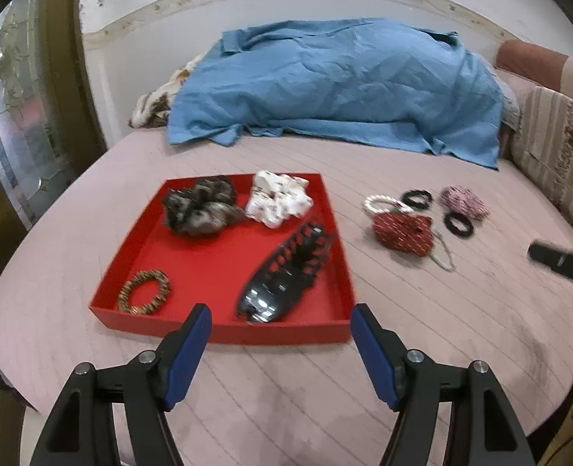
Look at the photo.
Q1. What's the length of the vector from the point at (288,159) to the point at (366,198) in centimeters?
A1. Approximately 18.2 cm.

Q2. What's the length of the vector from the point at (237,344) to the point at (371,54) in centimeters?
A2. Approximately 67.5 cm.

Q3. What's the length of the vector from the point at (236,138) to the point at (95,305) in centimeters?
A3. Approximately 46.7 cm.

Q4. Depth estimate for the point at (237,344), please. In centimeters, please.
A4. Approximately 18.2 cm.

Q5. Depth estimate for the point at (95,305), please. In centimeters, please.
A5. Approximately 16.7 cm.

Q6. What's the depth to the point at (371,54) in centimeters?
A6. Approximately 47.2 cm.

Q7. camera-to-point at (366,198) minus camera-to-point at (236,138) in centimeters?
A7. Approximately -17.3 cm.

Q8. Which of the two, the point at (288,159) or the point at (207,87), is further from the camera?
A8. The point at (207,87).

